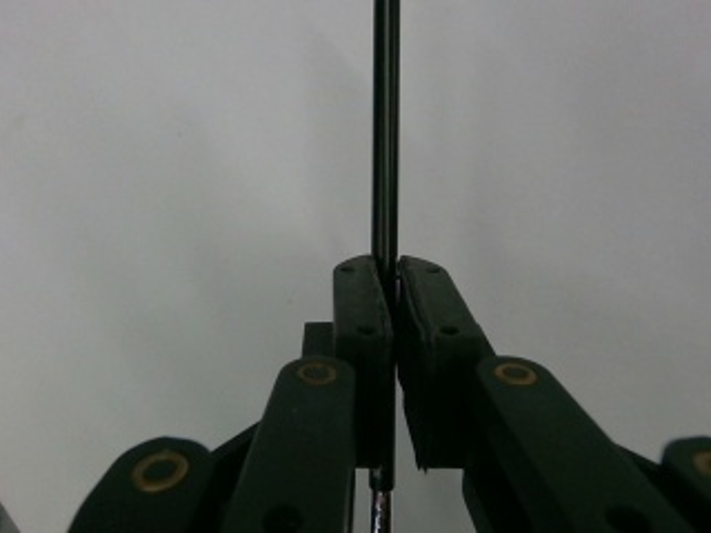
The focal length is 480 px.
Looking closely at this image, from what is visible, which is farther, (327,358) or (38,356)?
(38,356)

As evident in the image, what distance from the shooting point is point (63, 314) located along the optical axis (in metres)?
0.145

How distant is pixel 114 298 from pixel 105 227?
0.073 ft

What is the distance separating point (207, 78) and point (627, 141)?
0.419 feet

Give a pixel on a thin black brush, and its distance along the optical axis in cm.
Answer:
[385,134], 8.8 cm

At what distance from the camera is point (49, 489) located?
141 millimetres

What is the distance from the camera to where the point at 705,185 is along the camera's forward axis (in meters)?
0.140

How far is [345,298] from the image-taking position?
0.277ft

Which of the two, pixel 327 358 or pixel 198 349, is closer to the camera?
pixel 327 358

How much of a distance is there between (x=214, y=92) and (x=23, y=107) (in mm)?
63

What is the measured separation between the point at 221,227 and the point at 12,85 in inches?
3.32

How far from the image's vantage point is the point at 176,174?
147 millimetres

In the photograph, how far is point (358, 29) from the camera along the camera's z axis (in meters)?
0.148

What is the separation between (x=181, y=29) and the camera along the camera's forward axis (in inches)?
5.94

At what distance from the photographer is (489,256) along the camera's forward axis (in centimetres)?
14.2

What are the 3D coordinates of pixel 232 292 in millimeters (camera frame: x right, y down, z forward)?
(-37, 8, 144)

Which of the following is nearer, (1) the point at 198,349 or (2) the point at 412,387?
(2) the point at 412,387

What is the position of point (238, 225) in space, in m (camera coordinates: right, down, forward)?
(-0.035, -0.012, 0.145)
